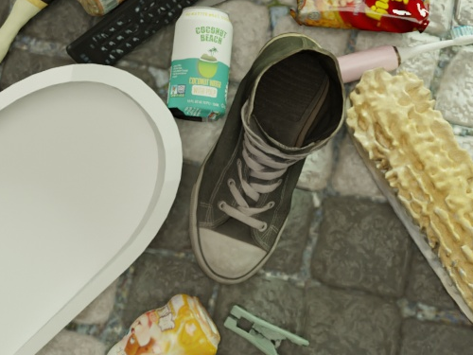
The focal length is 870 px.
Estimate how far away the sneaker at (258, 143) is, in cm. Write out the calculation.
Opposite edges: (321, 46), (201, 269)
True size parallel to the image plane ~ 21.7 cm
Size in pixels = sqrt((321 - 201)**2 + (269 - 46)**2) = 253 px
Depth = focal length * true size / size in pixels = 870 * 21.7 / 253 = 74.6 cm
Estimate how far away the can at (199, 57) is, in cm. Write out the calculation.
Opposite edges: (206, 7), (194, 120)
True size parallel to the image plane ~ 10.6 cm
Size in pixels = sqrt((206 - 194)**2 + (120 - 7)**2) = 114 px
Depth = focal length * true size / size in pixels = 870 * 10.6 / 114 = 80.9 cm
